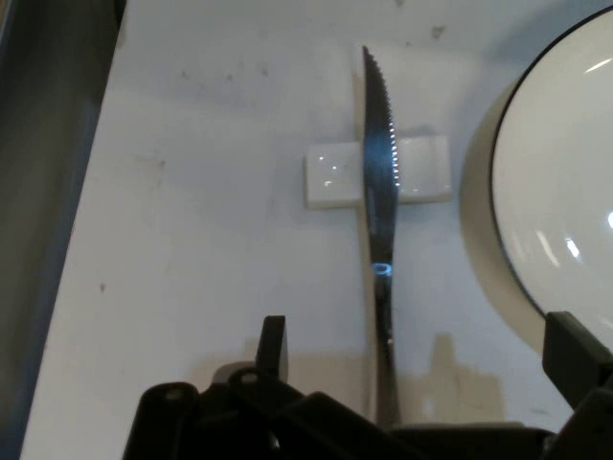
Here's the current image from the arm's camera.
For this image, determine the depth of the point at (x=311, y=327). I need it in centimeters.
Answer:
31 cm
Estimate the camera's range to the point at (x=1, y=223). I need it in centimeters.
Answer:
53 cm
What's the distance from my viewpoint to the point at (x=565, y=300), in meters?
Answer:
0.28 m
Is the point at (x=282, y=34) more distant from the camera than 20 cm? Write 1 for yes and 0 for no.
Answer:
1
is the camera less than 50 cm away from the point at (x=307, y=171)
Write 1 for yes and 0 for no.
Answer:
1
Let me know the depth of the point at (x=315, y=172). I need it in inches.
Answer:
12 in
